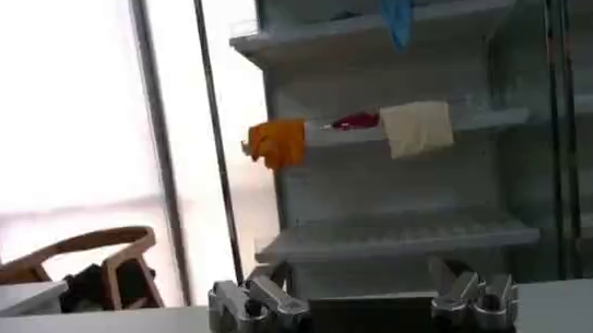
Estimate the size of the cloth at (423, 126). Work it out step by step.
Real size ≈ 19.3 cm
Edges: (387, 133), (450, 121)
Size in pixels = √((450 − 387)² + (133 − 121)²) = 64 px
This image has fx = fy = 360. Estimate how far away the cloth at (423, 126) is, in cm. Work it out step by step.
Depth = focal length × real size ÷ size in pixels = 360 × 19.3 ÷ 64 = 108.6 cm
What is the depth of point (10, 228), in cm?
211.7
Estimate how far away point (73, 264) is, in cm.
196.3
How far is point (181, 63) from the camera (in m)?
1.821
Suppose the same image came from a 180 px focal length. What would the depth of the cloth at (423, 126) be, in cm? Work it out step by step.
Depth = focal length × real size ÷ size in pixels = 180 × 19.3 ÷ 64 = 54.3 cm
